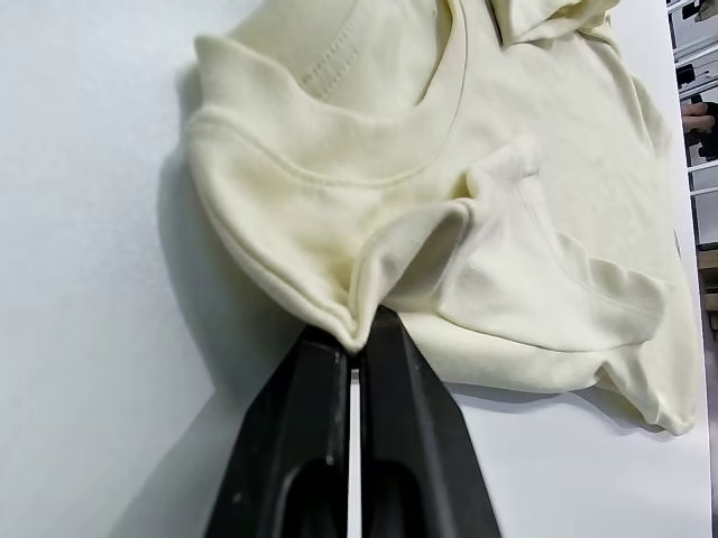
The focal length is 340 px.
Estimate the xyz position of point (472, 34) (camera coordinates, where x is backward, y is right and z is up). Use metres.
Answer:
(-0.145, 0.049, 0.108)

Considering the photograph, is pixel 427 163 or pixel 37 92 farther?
pixel 427 163

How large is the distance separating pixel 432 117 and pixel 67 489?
13.8 cm

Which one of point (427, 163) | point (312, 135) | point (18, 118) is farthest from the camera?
point (427, 163)

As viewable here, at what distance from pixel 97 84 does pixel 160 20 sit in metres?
0.023

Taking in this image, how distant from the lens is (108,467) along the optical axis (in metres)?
0.069

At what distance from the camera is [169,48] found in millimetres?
79

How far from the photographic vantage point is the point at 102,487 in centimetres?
6.8

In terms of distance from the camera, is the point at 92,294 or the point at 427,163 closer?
the point at 92,294

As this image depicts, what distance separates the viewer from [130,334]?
0.229ft

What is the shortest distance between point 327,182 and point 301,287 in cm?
3.2

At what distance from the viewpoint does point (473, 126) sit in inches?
5.26

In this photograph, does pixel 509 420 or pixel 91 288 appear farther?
pixel 509 420

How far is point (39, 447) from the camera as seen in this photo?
6.4 centimetres

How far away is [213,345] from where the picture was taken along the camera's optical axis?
0.078 metres

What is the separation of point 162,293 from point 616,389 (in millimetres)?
218

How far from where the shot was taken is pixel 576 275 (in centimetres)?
16.8

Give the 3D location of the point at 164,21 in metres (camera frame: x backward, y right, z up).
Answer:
(-0.079, -0.045, 0.062)

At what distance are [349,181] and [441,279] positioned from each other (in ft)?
0.138

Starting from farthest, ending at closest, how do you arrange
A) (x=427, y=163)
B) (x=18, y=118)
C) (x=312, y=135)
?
1. (x=427, y=163)
2. (x=312, y=135)
3. (x=18, y=118)

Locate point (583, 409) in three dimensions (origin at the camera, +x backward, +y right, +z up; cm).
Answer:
(-17.0, 11.2, -6.1)

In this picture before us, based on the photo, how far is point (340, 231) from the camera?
87 millimetres
